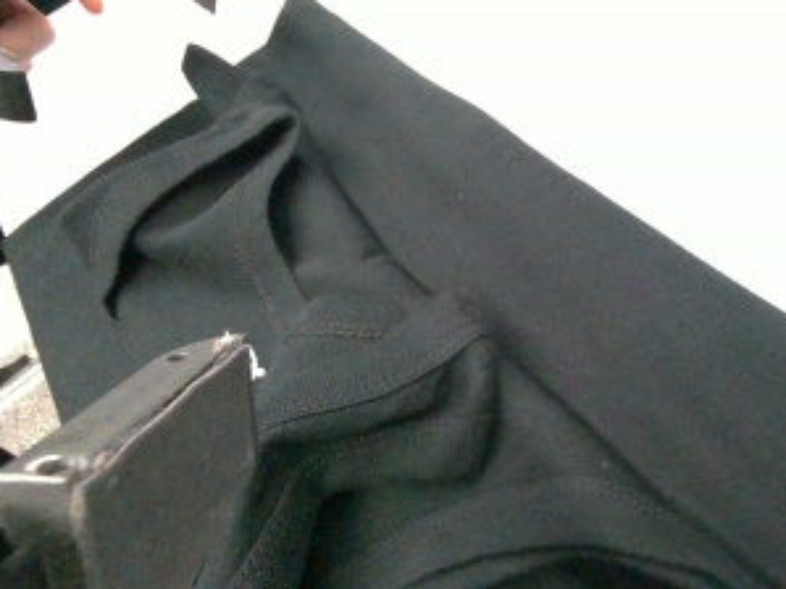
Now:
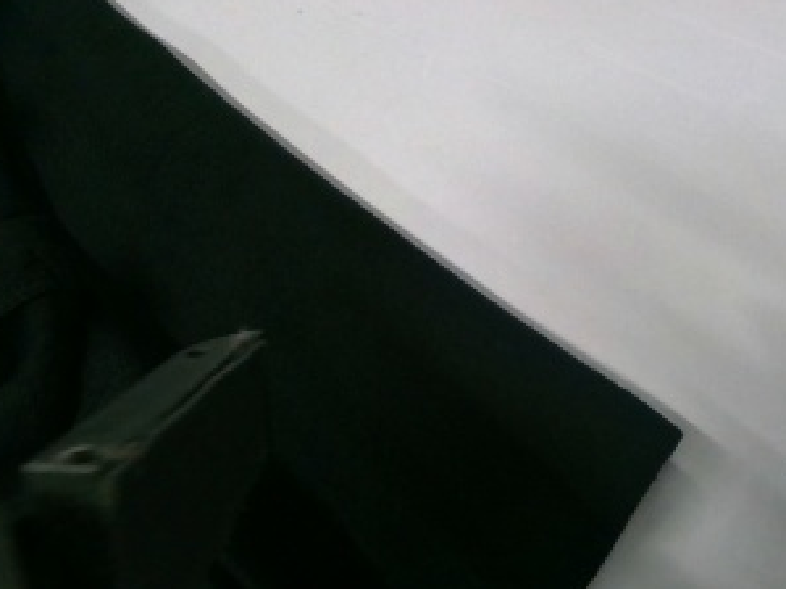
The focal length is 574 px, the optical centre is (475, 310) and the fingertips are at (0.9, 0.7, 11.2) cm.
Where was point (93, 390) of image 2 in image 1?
[517, 428]
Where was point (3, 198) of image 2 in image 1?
[361, 238]
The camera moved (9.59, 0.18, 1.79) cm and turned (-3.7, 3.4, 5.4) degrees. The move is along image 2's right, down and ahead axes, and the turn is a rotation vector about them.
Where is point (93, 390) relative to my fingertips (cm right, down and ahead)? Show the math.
Match in image 1: (517, 428)
Lens distortion: small
With the camera's turn undone = (517, 428) rotated by (3.7, -3.4, -5.4) degrees = (492, 387)
Shift in x = 492 - 93 = 399 px
Pixels from centre = 492 - 475 = 17 px
Depth = (focal length × move right - pixels from centre × move ahead) / shift = (574 × 9.59 - 17 × 1.79) / 399 = (5504.66 - 30.43) / 399 = 5474.23 / 399 = 13.7 cm
Right of the camera = (x - centre x) × depth / focal length = (93 - 475) × 13.7 / 574 = -9.1 cm
Down from the camera = (y - centre y) × depth / focal length = (390 - 310) × 13.7 / 574 = 1.9 cm
Offset = (right, down, depth) - fingertips = (-9.1, 1.9, 13.7) - (0.9, 0.7, 11.2) = (-10.0, 1.2, 2.5) cm
Between the fingers? no
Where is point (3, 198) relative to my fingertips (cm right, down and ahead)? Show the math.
Match in image 1: (361, 238)
Lens distortion: small
With the camera's turn undone = (361, 238) rotated by (3.7, -3.4, -5.4) degrees = (316, 212)
Shift in x = 316 - 3 = 313 px
Pixels from centre = 316 - 475 = -159 px
Depth = (focal length × move right - pixels from centre × move ahead) / shift = (574 × 9.59 - (-159) × 1.79) / 313 = (5504.66 - (-284.61)) / 313 = 5789.27 / 313 = 18.5 cm
Right of the camera ≈ -15.4 cm
Down from the camera ≈ -3.6 cm
Offset = (right, down, depth) - fingertips = (-15.4, -3.6, 18.5) - (0.9, 0.7, 11.2) = (-16.3, -4.3, 7.3) cm
Between the fingers? no
